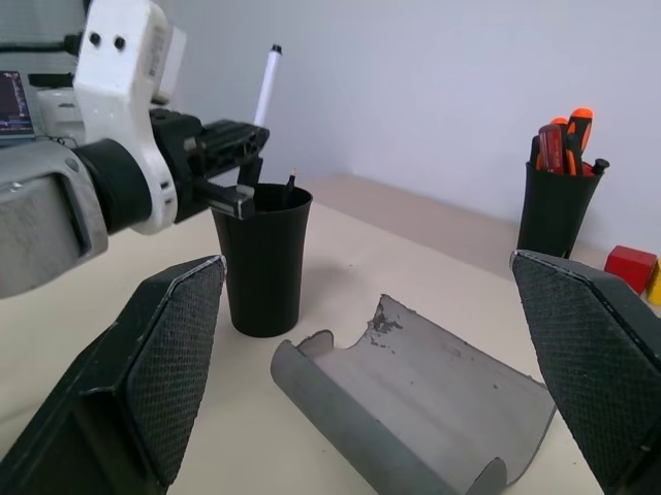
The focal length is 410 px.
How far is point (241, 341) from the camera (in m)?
0.35
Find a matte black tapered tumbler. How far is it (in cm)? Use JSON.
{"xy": [263, 257], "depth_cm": 30.9}
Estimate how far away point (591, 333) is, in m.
0.07
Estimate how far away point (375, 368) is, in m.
0.32
